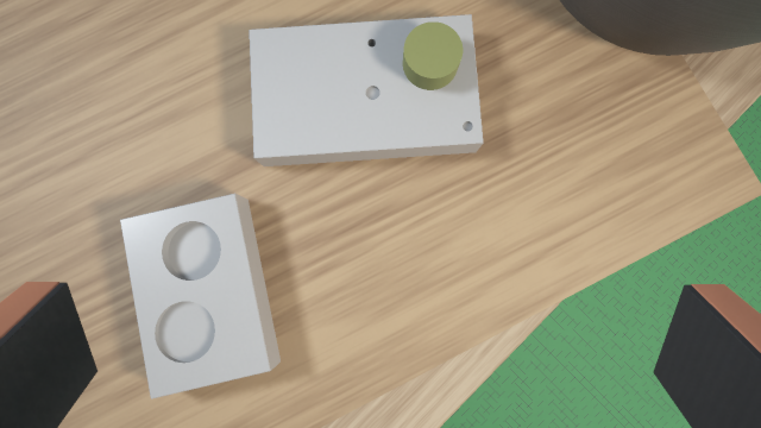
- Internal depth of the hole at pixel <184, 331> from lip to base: 5 mm
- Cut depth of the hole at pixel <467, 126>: 3 mm
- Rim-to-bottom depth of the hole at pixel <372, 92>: 3 mm
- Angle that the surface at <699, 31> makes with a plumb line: 12 deg
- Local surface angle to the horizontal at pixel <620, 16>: 76 deg
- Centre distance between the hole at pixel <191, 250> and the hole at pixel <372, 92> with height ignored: 155 mm
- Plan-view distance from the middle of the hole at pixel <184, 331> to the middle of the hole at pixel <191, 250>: 50 mm
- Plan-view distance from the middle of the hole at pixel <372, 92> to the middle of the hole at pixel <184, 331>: 193 mm
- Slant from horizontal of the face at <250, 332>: 0 deg
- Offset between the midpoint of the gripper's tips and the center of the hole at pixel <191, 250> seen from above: 123 mm
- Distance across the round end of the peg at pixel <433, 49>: 37 mm
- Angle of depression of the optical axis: 84 deg
